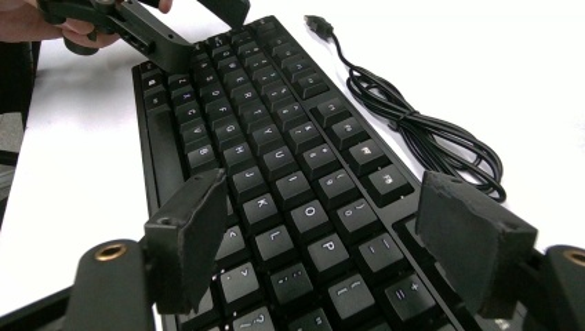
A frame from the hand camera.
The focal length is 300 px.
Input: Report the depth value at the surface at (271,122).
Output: 7.0 inches
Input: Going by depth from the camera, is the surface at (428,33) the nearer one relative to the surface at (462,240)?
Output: No
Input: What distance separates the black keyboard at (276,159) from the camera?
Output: 6.2 inches
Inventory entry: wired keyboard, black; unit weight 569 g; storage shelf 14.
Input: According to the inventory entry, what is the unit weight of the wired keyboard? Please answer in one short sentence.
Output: The unit weight of the wired keyboard is 569 g.
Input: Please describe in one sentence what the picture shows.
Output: The picture shows a black keyboard with a bundled cable on a white surface, with dark gripper jaws in the foreground and a hand holding a black device at the upper left.
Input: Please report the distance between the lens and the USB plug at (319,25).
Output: 10.2 inches
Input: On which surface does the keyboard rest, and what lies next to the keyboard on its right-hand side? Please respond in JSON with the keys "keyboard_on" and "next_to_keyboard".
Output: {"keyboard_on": "white table", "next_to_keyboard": "coiled black cable"}
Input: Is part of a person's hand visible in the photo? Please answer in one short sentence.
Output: Yes, part of a person's hand is visible in the upper left.
